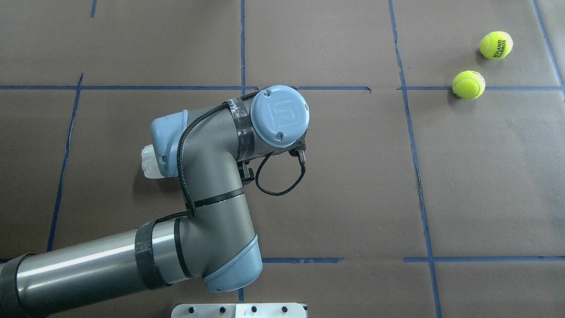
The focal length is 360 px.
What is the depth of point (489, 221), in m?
0.790
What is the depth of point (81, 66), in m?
0.915
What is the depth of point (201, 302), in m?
0.721
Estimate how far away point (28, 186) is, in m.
0.806
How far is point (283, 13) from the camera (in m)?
0.979
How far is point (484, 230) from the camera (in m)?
0.787
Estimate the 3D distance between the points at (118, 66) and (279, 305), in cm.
66.5
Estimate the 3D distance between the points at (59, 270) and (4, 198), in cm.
48.2
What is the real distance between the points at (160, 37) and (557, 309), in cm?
106.2
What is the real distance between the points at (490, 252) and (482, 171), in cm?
17.7
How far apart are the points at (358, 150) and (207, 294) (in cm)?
45.4
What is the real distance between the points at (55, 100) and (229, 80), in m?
0.423
